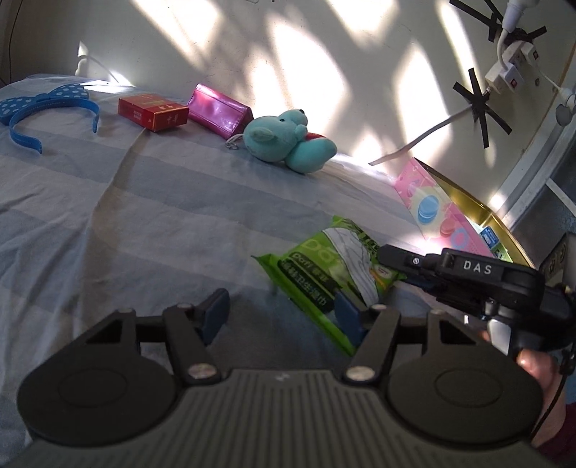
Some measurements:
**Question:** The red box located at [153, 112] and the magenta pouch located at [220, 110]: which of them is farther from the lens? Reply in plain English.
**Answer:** The magenta pouch, I'd say.

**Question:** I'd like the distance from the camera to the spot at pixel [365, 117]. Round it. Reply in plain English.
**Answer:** It's about 0.46 m away.

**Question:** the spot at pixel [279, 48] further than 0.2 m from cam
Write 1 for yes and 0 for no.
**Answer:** 1

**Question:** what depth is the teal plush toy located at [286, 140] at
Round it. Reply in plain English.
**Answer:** 0.29 m or so.

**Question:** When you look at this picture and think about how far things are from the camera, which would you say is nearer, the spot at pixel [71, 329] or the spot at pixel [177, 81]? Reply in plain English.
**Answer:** Pretty sure it's the spot at pixel [71, 329].

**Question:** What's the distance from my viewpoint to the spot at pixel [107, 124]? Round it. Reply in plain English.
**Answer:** 0.26 m from the camera.

